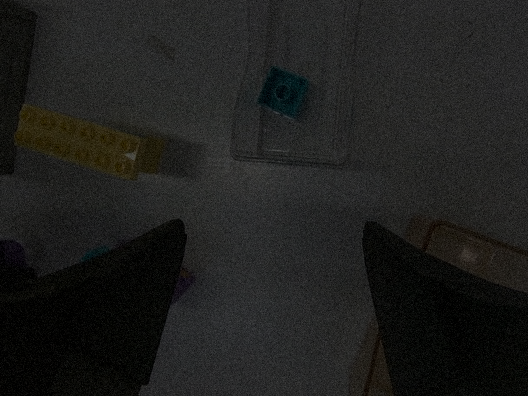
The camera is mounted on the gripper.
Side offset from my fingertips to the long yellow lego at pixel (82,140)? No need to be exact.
left 0.14 m
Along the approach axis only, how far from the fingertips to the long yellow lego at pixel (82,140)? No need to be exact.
around 0.10 m
